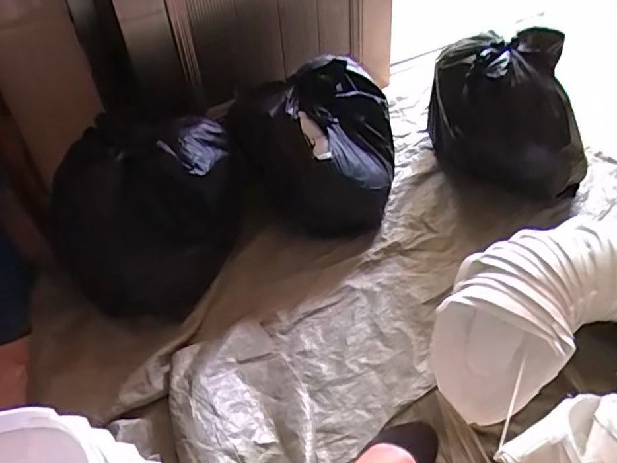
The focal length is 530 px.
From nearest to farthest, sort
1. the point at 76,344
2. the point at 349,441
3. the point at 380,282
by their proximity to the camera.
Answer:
1. the point at 349,441
2. the point at 76,344
3. the point at 380,282

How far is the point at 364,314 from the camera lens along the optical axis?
40.46 inches

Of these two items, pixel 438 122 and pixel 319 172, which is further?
pixel 438 122

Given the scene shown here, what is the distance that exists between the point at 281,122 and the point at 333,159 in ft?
0.425

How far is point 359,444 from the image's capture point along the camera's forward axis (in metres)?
0.835

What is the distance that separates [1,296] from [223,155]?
1.836 feet

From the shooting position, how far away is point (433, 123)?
4.512 feet

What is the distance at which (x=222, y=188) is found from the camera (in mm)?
1023

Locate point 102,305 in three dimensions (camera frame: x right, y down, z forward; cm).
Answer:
(-41.1, 14.7, 106.0)

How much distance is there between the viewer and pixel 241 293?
109.7 cm

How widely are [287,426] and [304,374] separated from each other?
11.3 centimetres

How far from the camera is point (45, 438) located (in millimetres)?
481

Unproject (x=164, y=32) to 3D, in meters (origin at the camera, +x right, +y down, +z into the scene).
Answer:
(-0.320, -0.441, 1.177)

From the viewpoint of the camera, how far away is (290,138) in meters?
1.059

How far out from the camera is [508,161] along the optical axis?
115.7 cm

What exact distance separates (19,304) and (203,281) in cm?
40.3

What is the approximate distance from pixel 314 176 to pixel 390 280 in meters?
0.263

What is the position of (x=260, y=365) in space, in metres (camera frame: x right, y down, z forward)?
(-0.085, 0.236, 0.937)

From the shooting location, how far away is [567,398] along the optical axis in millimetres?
756

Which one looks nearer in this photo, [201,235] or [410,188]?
[201,235]

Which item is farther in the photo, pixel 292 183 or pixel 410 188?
pixel 410 188

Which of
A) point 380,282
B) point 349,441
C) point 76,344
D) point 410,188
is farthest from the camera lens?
point 410,188

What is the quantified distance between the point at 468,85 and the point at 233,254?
61.1cm
